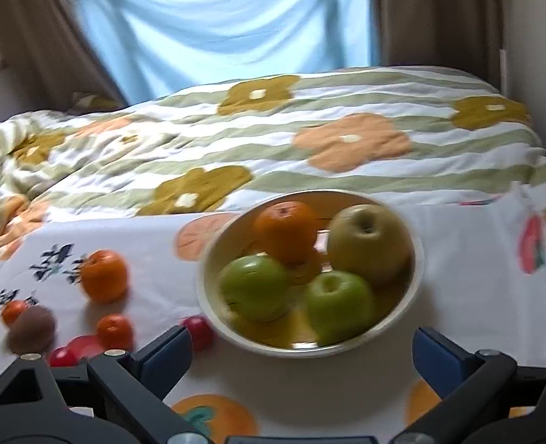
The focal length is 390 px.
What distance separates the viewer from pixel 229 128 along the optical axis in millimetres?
1116

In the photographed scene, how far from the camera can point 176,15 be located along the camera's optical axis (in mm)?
1507

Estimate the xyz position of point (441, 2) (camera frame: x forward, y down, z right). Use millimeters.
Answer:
(1173, -828, 609)

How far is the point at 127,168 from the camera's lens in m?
1.073

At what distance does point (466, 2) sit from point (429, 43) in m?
0.229

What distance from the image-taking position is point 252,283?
0.299 meters

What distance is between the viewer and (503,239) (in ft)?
1.101

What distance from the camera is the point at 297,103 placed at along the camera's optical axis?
3.734 ft

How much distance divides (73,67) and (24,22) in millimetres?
380

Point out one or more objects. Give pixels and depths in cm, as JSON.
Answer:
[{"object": "yellow-green pear-like fruit", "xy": [370, 243], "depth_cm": 29.5}, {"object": "orange", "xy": [287, 227], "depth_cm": 34.8}, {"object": "white cloth", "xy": [465, 283], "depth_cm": 31.3}, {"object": "bowl", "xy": [416, 258], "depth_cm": 30.3}]

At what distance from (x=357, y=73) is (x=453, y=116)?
1.312 feet

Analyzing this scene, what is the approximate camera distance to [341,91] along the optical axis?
1.135 meters

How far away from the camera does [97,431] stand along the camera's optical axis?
56 mm

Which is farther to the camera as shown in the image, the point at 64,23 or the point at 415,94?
the point at 64,23

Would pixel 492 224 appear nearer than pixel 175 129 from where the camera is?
Yes

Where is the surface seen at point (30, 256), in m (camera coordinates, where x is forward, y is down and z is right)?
(0.493, 0.046, -0.363)

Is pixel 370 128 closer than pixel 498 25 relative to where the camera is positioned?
Yes
